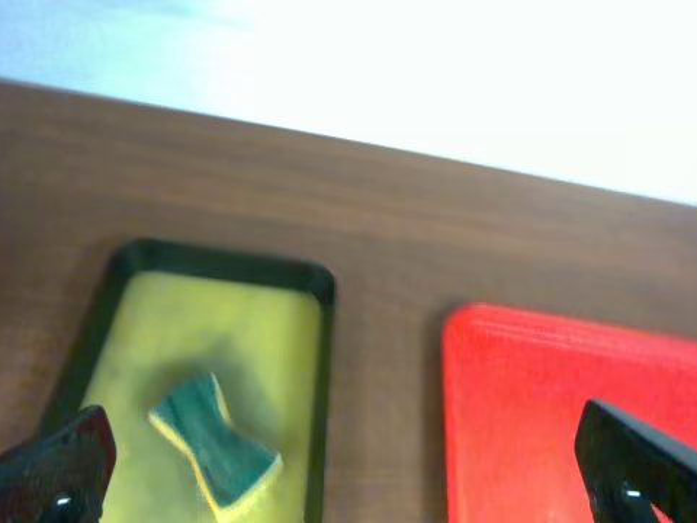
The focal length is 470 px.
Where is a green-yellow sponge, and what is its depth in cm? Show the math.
Position in the image: (214, 451)
Opposite edges: (172, 391), (255, 491)
Span in the image = sqrt((255 - 172)**2 + (491 - 391)**2) = 130 px
Real span ~ 9.1 cm
Distance = focal length * real span / span in the image = 470 * 9.1 / 130 = 32.9 cm
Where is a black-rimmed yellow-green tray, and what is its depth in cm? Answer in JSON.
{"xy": [233, 311], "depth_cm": 42.1}
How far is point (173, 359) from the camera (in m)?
0.38
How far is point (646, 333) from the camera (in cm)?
47.7
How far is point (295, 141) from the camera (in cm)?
59.7
